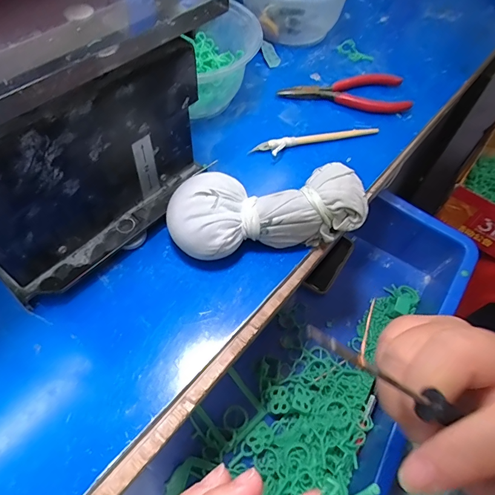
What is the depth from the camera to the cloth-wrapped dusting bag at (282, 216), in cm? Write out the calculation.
Edge pixels: (166, 223), (366, 197)
Actual size across the view ≈ 14.5 cm
Apparent size = √((366 − 166)² + (223 − 197)²) = 202 px
Focal length ≈ 380 px
Distance = focal length × actual size / apparent size = 380 × 14.5 / 202 = 27.3 cm
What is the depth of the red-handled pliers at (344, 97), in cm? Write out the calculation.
Edge pixels: (277, 92), (412, 105)
Actual size across the view ≈ 13.1 cm
Apparent size = √((412 − 277)² + (105 − 92)²) = 136 px
Distance = focal length × actual size / apparent size = 380 × 13.1 / 136 = 36.6 cm
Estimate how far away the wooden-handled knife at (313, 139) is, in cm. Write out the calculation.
Edge pixels: (249, 153), (359, 129)
Actual size across the view ≈ 10.0 cm
Apparent size = √((359 − 249)² + (153 − 129)²) = 113 px
Distance = focal length × actual size / apparent size = 380 × 10.0 / 113 = 33.6 cm
